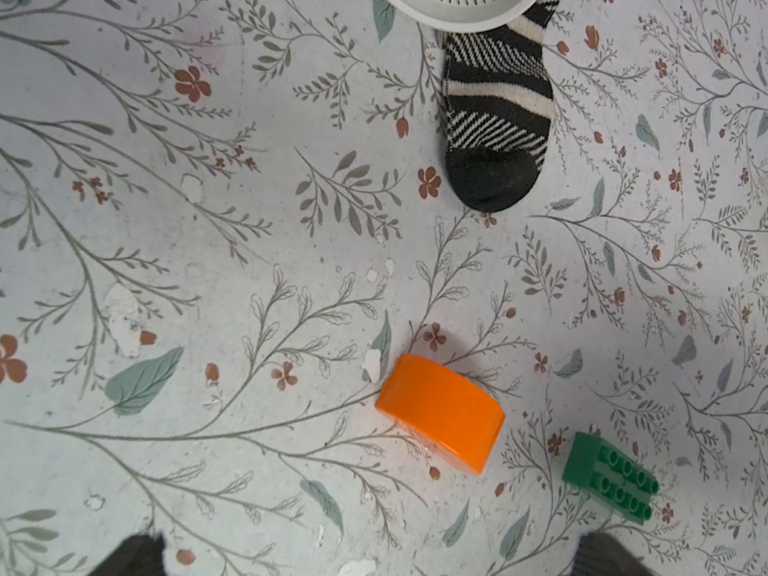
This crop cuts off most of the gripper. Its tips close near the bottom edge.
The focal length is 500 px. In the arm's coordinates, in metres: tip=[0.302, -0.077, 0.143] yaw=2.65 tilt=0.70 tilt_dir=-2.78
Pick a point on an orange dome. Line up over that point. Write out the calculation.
Orange dome: at (441, 412)
Where the gripper would land: (225, 416)
Gap right in the image ~ 0.091 m
Gap up in the image ~ -0.002 m
Image right, in the arm's axes = (cos(yaw), sin(yaw)) = (cos(2.65), sin(2.65)) = (-0.882, 0.472)
Image up, in the arm's axes = (-sin(yaw), cos(yaw)) = (-0.472, -0.882)
Move = gap right * image right + gap up * image up = 0.091 * (-0.882, 0.472) + (-0.002) * (-0.472, -0.882) = (-0.079, 0.045) m
Goal = tip + move = (0.302, -0.077) + (-0.079, 0.045) = (0.223, -0.032) m
Distance to move = sqrt((-0.079)**2 + 0.045**2) = 0.091 m
Lined up before moving (within 0.02 m)? 0.091 >= 0.02, so no
